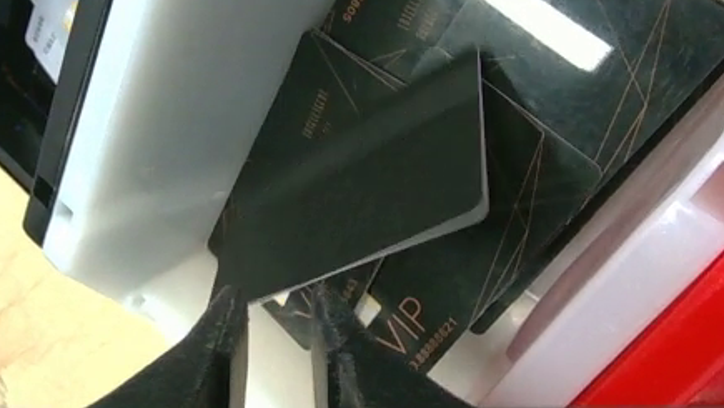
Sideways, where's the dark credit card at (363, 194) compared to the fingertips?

2.2 centimetres right

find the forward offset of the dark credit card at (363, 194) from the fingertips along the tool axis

roughly 2.9 centimetres

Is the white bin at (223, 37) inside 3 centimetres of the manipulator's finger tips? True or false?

false

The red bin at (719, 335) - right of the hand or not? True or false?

true

